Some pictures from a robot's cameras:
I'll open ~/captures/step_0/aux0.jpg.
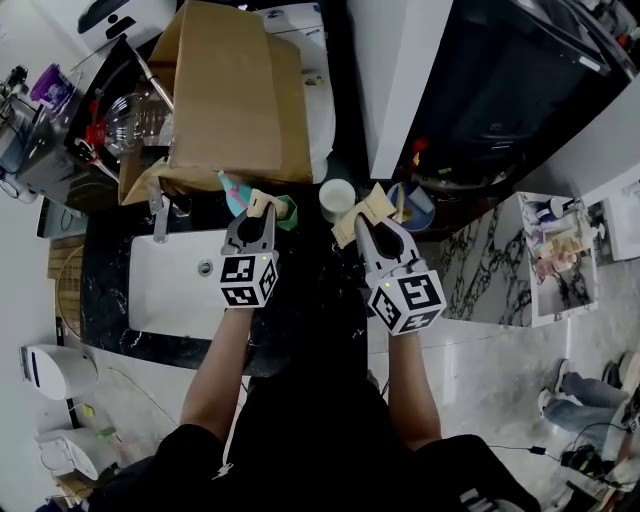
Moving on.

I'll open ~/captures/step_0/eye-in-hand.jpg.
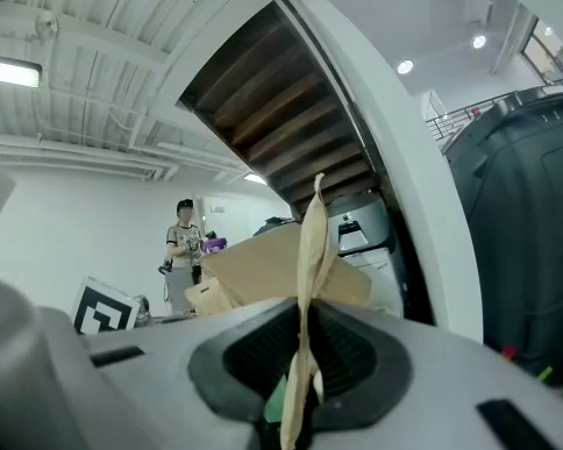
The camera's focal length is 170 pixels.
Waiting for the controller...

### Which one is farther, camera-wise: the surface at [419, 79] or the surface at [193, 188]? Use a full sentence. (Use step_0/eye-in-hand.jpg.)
Measured from the camera, the farther of the surface at [419, 79] and the surface at [193, 188] is the surface at [419, 79].

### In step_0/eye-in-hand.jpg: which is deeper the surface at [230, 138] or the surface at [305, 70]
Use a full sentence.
Ranking the surface at [230, 138] and the surface at [305, 70] by depth, the farther comes out as the surface at [230, 138].

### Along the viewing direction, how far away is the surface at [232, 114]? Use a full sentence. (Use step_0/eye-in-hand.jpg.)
The estimated depth of the surface at [232, 114] from the camera is 5.1 feet.

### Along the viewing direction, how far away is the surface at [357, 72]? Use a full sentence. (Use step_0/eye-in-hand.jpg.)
The distance from the camera to the surface at [357, 72] is 1.4 feet.

